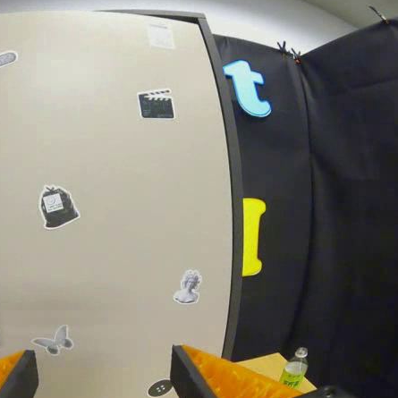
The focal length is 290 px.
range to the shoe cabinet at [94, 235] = 28.4 centimetres
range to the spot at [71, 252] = 27.1 centimetres
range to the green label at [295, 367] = 56.6 centimetres
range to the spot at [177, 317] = 33.2 centimetres
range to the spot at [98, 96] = 29.2 centimetres
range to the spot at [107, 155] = 29.4 centimetres
